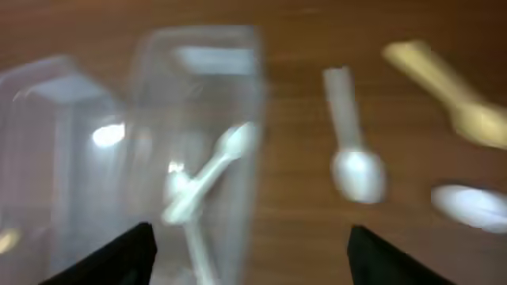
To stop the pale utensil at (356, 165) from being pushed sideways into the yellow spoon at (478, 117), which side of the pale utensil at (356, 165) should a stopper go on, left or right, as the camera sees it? Right
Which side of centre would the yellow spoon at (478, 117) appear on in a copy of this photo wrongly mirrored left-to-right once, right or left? Left
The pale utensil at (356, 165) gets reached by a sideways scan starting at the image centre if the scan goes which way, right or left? Right
